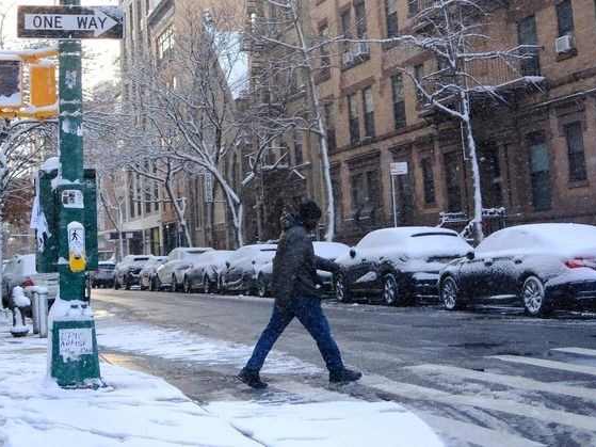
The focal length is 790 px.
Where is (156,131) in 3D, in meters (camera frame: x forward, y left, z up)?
(36.96, 6.67, 4.31)

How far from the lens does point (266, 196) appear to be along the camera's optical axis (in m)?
41.5

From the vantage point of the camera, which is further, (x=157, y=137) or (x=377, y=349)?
(x=157, y=137)

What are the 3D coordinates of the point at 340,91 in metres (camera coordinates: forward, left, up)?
(35.57, -1.93, 5.98)

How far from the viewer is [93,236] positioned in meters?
7.32

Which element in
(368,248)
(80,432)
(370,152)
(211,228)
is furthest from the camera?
(211,228)

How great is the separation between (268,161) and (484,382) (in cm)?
3503

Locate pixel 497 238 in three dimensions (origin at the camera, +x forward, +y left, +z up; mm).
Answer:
(14891, -3777, -283)

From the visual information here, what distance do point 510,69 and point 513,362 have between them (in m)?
17.6

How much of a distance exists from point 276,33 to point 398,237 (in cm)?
1980

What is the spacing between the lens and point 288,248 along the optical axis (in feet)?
24.8

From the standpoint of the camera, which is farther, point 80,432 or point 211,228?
point 211,228

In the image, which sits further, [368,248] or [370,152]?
[370,152]

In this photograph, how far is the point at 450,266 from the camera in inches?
624

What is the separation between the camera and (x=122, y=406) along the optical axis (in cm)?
638

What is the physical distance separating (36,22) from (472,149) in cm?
1628

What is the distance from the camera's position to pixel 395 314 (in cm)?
1543

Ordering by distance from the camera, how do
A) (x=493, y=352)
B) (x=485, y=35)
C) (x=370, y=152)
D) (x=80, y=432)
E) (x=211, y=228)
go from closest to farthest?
(x=80, y=432) → (x=493, y=352) → (x=485, y=35) → (x=370, y=152) → (x=211, y=228)

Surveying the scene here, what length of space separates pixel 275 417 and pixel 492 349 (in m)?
4.33

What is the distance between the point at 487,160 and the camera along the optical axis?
26.4m

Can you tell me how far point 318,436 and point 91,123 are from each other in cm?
1803

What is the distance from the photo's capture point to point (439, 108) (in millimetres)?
24071

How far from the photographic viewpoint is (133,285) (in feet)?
136
